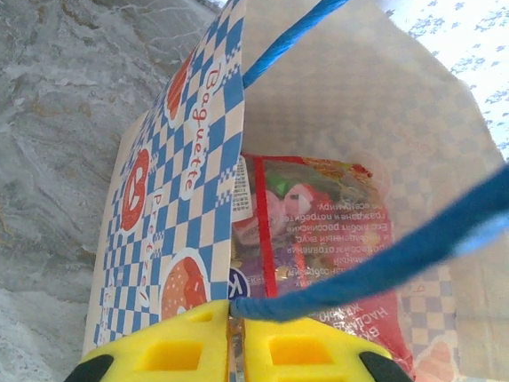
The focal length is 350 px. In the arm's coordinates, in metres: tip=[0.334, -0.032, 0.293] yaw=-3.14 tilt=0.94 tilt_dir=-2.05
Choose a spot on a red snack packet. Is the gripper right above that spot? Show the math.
Red snack packet: at (322, 230)
Spot straight below the gripper: (70, 314)
Offset right in the picture ≈ 0.127 m
Offset up in the picture ≈ 0.056 m
Picture right, in the arm's axes = (cos(yaw), sin(yaw)) = (cos(-3.14), sin(-3.14)) = (-1.000, -0.002)
Picture up, in the arm's axes = (-sin(yaw), cos(yaw)) = (0.002, -1.000)
Move = offset right × picture right + offset up × picture up = 0.127 × (-1.000, -0.002) + 0.056 × (0.002, -1.000) = (-0.127, -0.056) m
Goal = tip + move = (0.334, -0.032) + (-0.127, -0.056) = (0.207, -0.088) m
Distance to move = √((-0.127)² + (-0.056)²) = 0.139 m
Lined up (within 0.02 m)? 0.139 ≥ 0.02, so no
